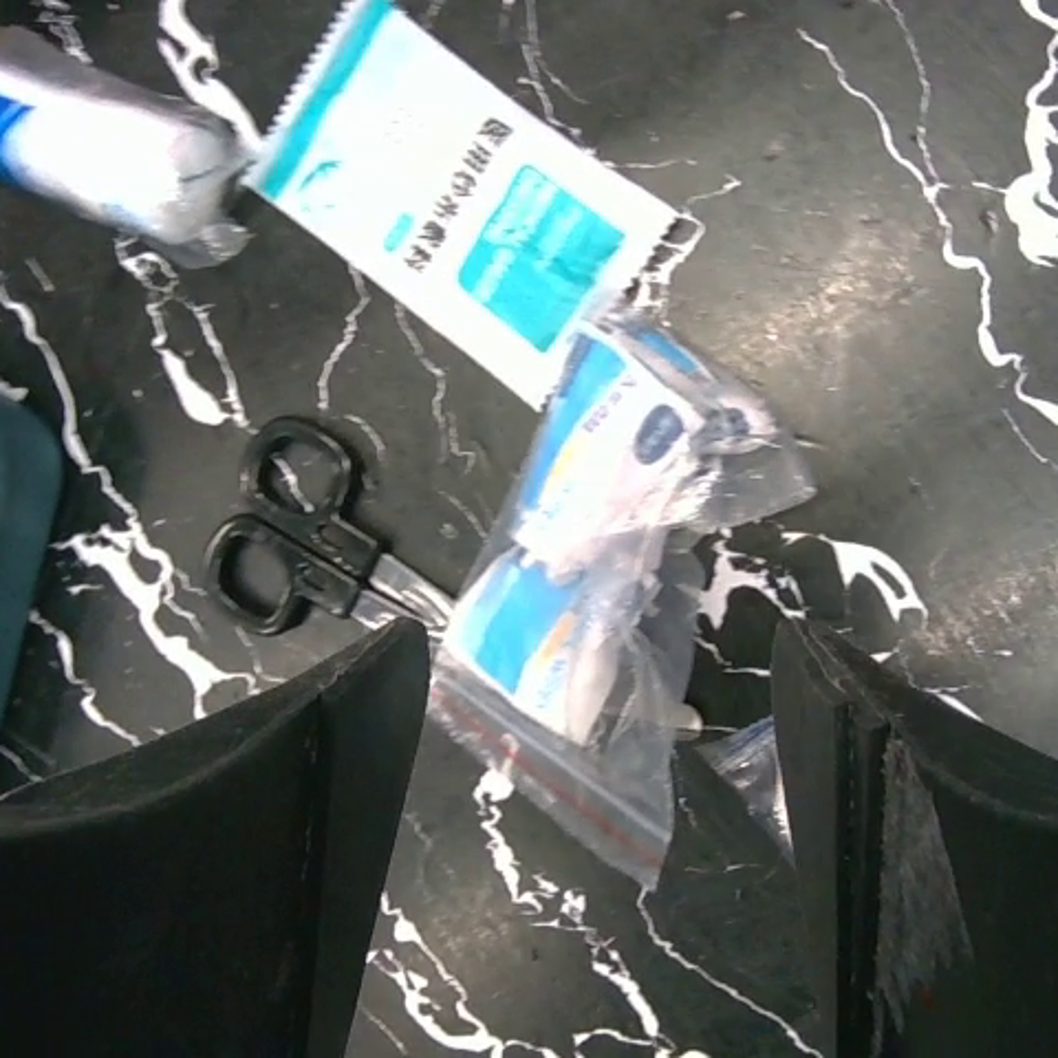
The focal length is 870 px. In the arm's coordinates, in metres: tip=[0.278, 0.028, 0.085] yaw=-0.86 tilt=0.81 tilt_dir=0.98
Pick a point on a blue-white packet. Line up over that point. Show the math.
Blue-white packet: at (499, 230)
Spot straight below the gripper: (659, 590)
Error right in the picture ≈ -0.047 m
Error up in the picture ≈ 0.087 m
Picture right, in the arm's axes = (cos(yaw), sin(yaw)) = (cos(-0.86), sin(-0.86)) = (0.652, -0.758)
Picture up, in the arm's axes = (-sin(yaw), cos(yaw)) = (0.758, 0.652)
Move = error right * picture right + error up * picture up = -0.047 * (0.652, -0.758) + 0.087 * (0.758, 0.652) = (0.035, 0.092) m
Target = tip + move = (0.278, 0.028) + (0.035, 0.092) = (0.313, 0.120) m
Distance to move = sqrt(0.035^2 + 0.092^2) = 0.098 m
Lined up before the move (within 0.02 m)? 0.098 >= 0.02, so no
